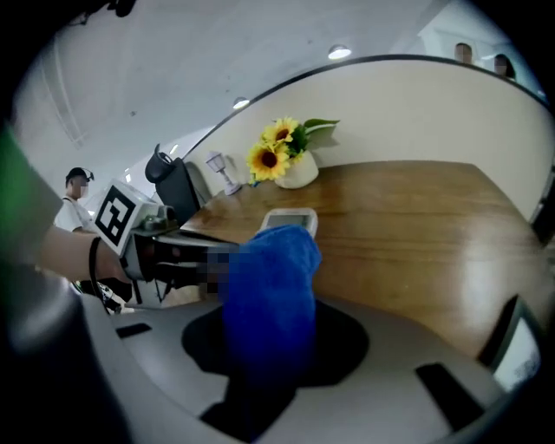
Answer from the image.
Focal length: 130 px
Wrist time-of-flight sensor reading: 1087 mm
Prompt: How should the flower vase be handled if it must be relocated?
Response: It should be grasped gently but securely by the body of the vase and kept upright, without squeezing the petals.

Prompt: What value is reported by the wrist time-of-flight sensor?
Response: 1087 mm

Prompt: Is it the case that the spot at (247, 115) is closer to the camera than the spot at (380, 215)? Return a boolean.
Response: false

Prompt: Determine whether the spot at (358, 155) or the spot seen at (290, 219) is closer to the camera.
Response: the spot seen at (290, 219)

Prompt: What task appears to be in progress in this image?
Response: Wiping a table with a cloth

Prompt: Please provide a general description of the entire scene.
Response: A gripper holds a blue cloth at the edge of a brown wooden table, on which a pale device with rounded corners and a white vase of yellow sunflowers are placed. A curved, light-coloured partition stands behind the table beneath a white ceiling with lights. A person wearing a dark cap is visible at the left.

